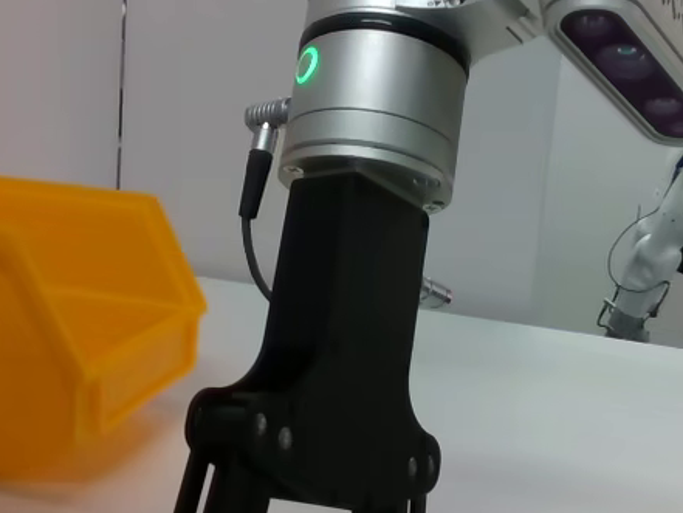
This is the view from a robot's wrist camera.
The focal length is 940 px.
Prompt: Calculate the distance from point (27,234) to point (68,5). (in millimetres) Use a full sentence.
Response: Measured point to point, point (27,234) and point (68,5) are 332 mm apart.

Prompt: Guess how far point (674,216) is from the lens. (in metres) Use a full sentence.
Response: Looking through the camera, point (674,216) is about 1.85 m away.

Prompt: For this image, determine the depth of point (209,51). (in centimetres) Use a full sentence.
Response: Point (209,51) appears at a camera distance of 87 cm.

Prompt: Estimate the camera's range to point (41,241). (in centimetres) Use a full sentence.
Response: Looking through the camera, point (41,241) is about 54 cm away.

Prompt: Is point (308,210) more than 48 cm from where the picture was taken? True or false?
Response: false

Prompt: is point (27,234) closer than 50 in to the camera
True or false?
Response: true

